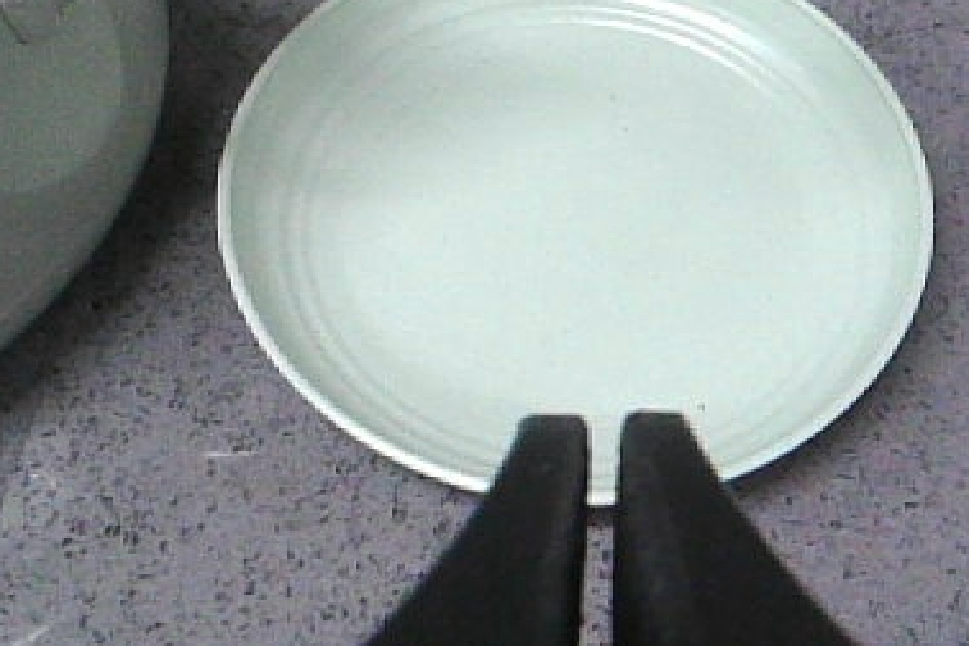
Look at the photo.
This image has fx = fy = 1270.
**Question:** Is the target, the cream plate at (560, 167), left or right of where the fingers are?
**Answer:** With respect to the fingers, the cream plate at (560, 167) is located on the left.

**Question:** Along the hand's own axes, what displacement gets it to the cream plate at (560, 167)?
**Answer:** The TCP reaches the cream plate at (560, 167) after a tool-frame translation of 1.3 centimetres to the left, 6.0 centimetres down and 25.8 centimetres forward.

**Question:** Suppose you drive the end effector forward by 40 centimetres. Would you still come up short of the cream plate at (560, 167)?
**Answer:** No.

